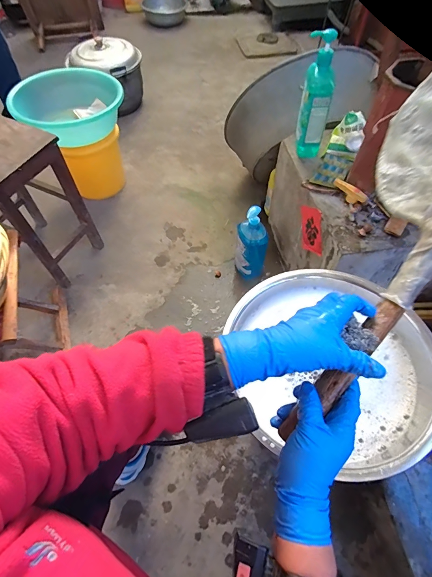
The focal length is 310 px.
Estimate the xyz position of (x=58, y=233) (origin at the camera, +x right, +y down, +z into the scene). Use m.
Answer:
(-0.618, -0.216, 1.222)

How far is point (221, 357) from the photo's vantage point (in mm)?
312

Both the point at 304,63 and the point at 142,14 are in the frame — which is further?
the point at 142,14

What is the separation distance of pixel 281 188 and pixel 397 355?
65.5cm

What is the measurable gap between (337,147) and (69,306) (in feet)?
3.164

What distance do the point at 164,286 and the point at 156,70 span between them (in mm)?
1523

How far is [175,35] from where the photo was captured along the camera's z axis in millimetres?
2088

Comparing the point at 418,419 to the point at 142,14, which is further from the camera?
the point at 142,14

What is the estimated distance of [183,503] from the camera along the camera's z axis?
761mm

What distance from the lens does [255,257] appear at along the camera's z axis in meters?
1.001

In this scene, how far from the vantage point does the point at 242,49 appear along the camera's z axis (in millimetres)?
1983

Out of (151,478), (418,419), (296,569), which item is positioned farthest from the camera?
(151,478)

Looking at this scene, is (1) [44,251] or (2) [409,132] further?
(1) [44,251]

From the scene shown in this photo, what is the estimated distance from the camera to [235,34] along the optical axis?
207.9cm

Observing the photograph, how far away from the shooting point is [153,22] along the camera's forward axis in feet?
6.994

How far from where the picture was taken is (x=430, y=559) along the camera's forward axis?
2.008 feet

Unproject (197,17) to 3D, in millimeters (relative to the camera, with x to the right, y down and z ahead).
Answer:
(-130, -1878, 2159)

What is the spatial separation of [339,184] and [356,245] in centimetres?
18.2

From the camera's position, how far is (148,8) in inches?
84.62

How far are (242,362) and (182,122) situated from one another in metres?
1.635

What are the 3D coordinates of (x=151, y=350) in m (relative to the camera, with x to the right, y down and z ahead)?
(-0.062, 0.059, 0.297)

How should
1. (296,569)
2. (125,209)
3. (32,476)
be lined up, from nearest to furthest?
(32,476) → (296,569) → (125,209)

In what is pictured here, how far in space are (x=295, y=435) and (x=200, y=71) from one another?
2.152m
